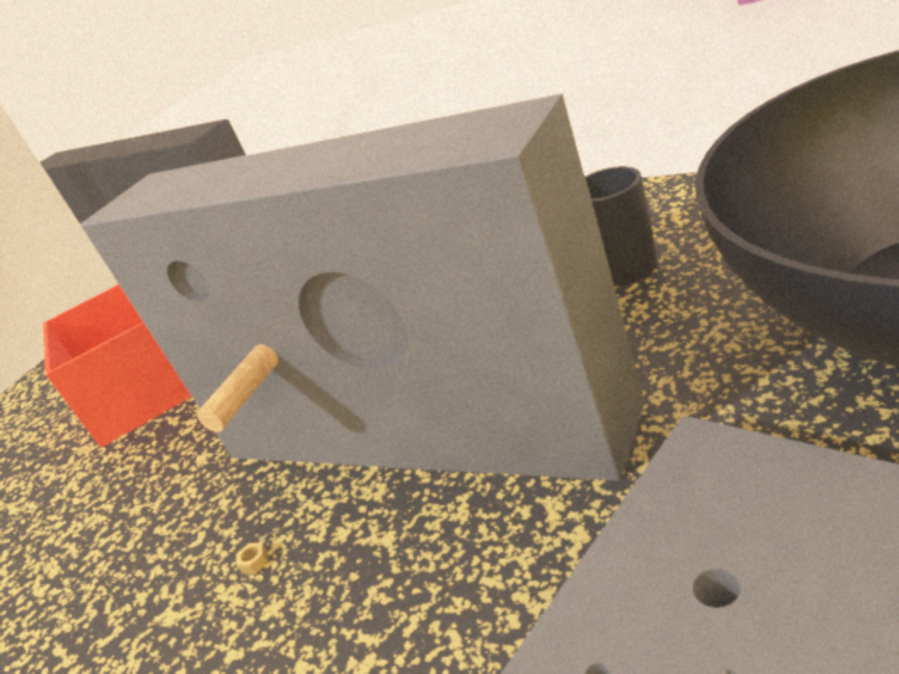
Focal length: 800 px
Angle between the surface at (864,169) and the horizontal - 51°
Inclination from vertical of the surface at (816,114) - 16°
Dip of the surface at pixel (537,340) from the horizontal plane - 90°
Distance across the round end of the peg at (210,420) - 1.0 cm
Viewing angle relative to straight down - 59°
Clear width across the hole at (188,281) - 1.8 cm
